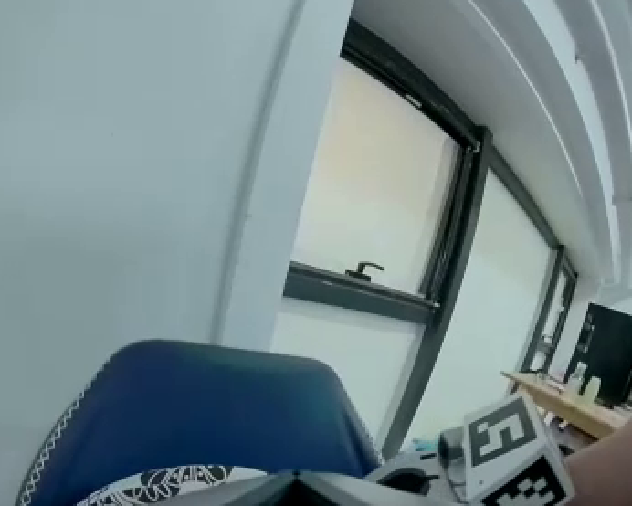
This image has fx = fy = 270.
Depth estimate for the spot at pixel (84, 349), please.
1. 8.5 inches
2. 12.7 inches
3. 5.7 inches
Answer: 2
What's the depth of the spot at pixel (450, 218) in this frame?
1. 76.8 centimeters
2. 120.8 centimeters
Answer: 2
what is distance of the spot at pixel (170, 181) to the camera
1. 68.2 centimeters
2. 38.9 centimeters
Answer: 2
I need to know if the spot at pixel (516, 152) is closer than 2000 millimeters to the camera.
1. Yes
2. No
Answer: 1
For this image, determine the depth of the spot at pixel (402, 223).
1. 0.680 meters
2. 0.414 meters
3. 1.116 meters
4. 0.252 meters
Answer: 3
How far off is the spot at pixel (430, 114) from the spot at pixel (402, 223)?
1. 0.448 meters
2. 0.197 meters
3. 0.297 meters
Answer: 1
